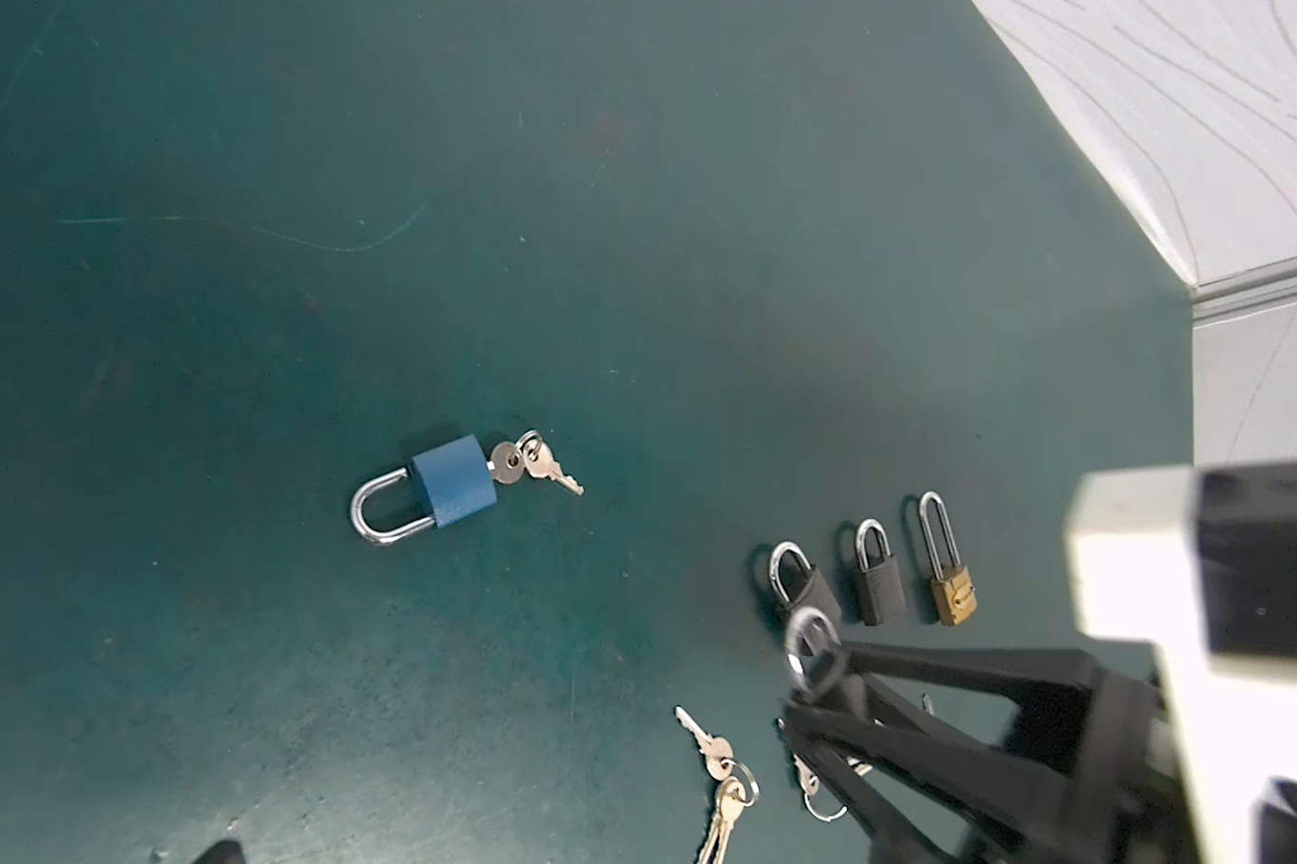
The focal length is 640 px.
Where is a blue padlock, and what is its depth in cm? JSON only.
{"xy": [452, 469], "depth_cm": 21.7}
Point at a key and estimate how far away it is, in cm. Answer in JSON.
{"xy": [541, 461], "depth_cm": 24.5}
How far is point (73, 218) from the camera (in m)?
0.176
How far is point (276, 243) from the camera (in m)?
0.204
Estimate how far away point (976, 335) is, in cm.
43.3
